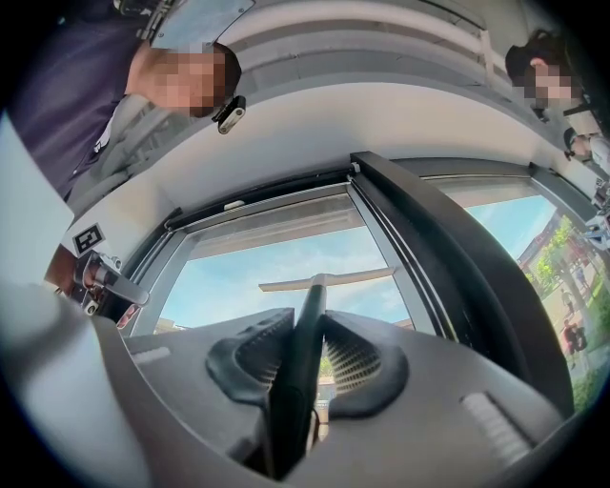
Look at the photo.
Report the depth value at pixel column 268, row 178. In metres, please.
Roughly 0.515 metres.
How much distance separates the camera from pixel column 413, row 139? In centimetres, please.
Roughly 40.1 centimetres.
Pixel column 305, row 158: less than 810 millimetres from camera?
Yes.
